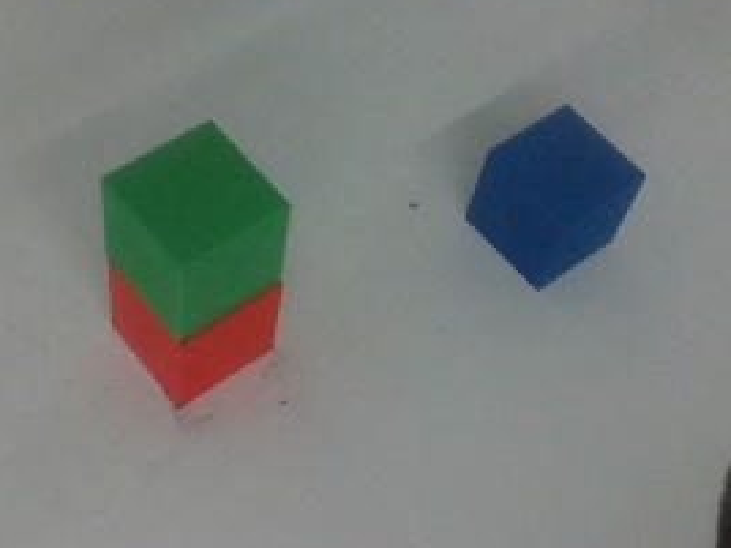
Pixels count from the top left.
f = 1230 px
Looking at the small matte green cube at (195, 205), how wide is it (centimeters)?
6.7
Ignore everything else; how wide is the blue cube at (557, 184) (centimeters)?
6.8
How far does the small matte bright-red cube at (186, 363) lie from the point of view of this shot (centimeters)?
48.6
Ranking the small matte green cube at (195, 205) and the blue cube at (557, 184) by distance from the camera, which comes out farther?
blue cube
